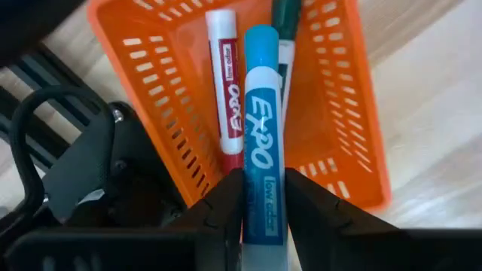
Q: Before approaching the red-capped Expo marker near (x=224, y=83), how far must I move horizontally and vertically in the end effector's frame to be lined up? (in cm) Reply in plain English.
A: To center the red-capped Expo marker near (x=224, y=83) on the tool axis, the gripper moves 2.2 centimeters to the left and 3.5 centimeters up.
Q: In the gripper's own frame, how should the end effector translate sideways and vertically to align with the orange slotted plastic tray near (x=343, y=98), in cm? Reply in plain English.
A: The alignment correction needed for the orange slotted plastic tray near (x=343, y=98) in the gripper's frame is 4.9 centimeters to the right and 2.8 centimeters up.
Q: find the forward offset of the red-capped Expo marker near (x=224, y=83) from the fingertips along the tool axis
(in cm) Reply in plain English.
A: The red-capped Expo marker near (x=224, y=83) lies ahead of the gripper tips, along the gripper axis, by 6.0 centimeters.
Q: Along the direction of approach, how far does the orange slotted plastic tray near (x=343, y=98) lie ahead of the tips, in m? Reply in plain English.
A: In the gripper's forward direction, the gap from the tips to the orange slotted plastic tray near (x=343, y=98) measures 0.046 meters.
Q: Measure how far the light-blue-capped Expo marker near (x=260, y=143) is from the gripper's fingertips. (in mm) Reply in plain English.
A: The distance from the fingertips to the light-blue-capped Expo marker near (x=260, y=143) is 24 millimeters.
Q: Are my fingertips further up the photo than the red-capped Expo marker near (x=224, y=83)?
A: No.
